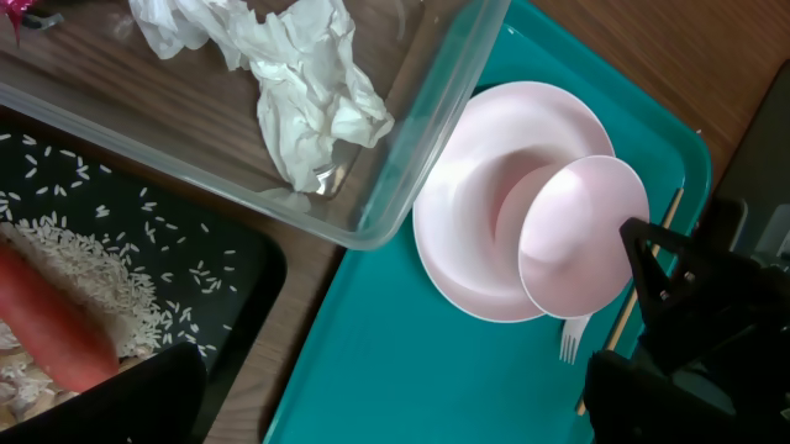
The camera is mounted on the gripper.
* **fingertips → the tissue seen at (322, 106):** 20 cm.
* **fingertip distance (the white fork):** 32 cm.
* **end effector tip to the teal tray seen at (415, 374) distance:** 25 cm.
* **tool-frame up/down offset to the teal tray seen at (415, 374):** Down 18 cm.
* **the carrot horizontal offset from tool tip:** Left 19 cm.
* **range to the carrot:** 23 cm.
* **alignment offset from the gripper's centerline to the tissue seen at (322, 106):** Left 5 cm / up 3 cm.
